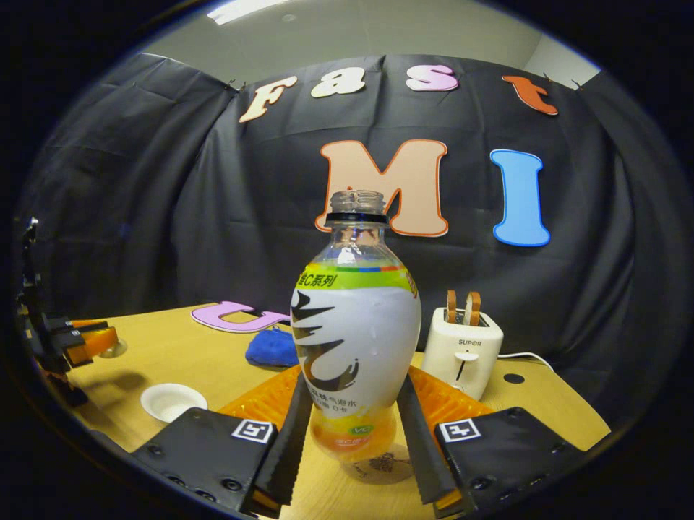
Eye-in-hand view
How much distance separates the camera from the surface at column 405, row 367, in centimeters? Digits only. 9.5
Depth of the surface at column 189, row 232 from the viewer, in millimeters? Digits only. 926
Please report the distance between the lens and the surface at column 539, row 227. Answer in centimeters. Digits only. 54.7
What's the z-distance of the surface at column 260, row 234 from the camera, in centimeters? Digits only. 89.5
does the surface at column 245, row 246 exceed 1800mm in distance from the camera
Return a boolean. False
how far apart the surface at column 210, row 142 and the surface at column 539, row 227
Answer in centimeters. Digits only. 155.8
